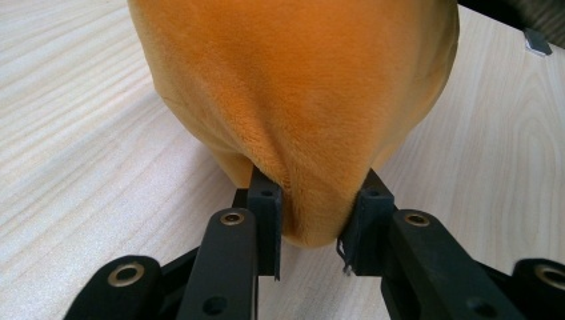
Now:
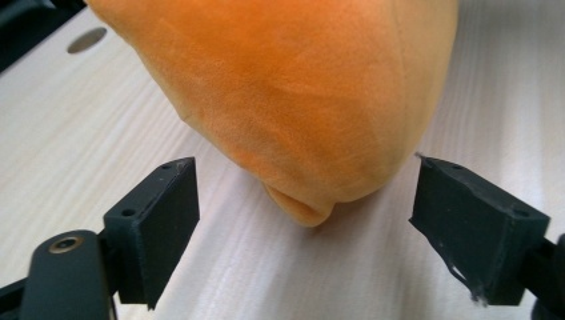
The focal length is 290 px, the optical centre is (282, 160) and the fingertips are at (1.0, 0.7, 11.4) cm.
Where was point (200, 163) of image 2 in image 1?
[139, 130]
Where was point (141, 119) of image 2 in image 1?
[81, 53]
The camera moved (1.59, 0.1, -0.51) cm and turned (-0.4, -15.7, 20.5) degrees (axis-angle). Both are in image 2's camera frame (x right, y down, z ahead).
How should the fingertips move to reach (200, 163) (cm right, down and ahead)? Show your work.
Same point in image 1: (139, 130)
Lens distortion: small
Without the rotation = (139, 130) rotated by (0.4, 15.7, -20.5) degrees = (225, 165)
Parallax in x = 225 - 200 = 25 px
Pixels from centre = 225 - 282 = -57 px
Depth = (focal length · move right - pixels from centre · move ahead) / parallax = (290 · 1.59 - (-57) · (-0.51)) / 25 = (461.1 - 29.07) / 25 = 432.03 / 25 = 17.3 cm
Right of the camera = (x - centre x) · depth / focal length = (200 - 282) · 17.3 / 290 = -4.9 cm
Down from the camera = (y - centre y) · depth / focal length = (163 - 160) · 17.3 / 290 = 0.2 cm
Offset = (right, down, depth) - fingertips = (-4.9, 0.2, 17.3) - (1.0, 0.7, 11.4) = (-5.9, -0.5, 5.9) cm
Between the fingers? no
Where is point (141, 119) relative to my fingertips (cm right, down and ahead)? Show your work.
Same point in image 1: (81, 53)
Lens distortion: small
Without the rotation = (81, 53) rotated by (0.4, 15.7, -20.5) degrees = (160, 120)
Parallax in x = 160 - 141 = 19 px
Pixels from centre = 160 - 282 = -122 px
Depth = (focal length · move right - pixels from centre · move ahead) / parallax = (290 · 1.59 - (-122) · (-0.51)) / 19 = (461.1 - 62.22) / 19 = 398.88 / 19 = 21.0 cm
Right of the camera = (x - centre x) · depth / focal length = (141 - 282) · 21.0 / 290 = -10.2 cm
Down from the camera = (y - centre y) · depth / focal length = (119 - 160) · 21.0 / 290 = -3.0 cm
Offset = (right, down, depth) - fingertips = (-10.2, -3.0, 21.0) - (1.0, 0.7, 11.4) = (-11.2, -3.7, 9.6) cm
Between the fingers? no
